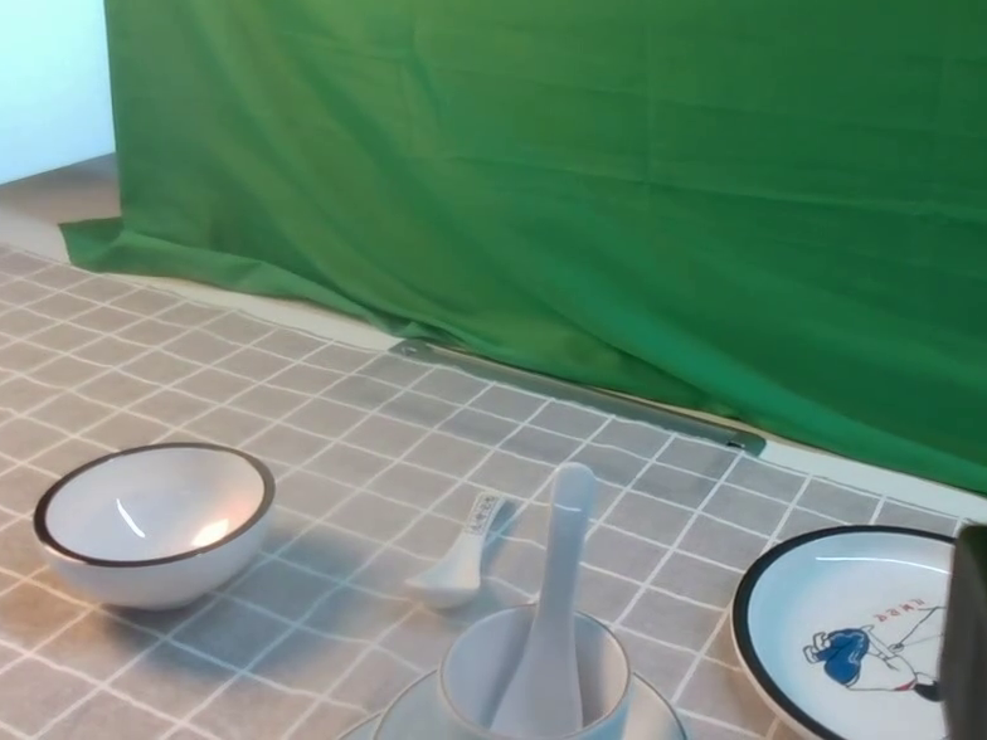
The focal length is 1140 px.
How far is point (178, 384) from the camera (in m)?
0.800
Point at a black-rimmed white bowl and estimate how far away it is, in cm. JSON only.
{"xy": [151, 521], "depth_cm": 60.6}
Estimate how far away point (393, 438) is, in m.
0.750
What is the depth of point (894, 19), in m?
0.681
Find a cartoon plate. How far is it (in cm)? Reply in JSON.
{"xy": [845, 590], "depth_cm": 62.7}
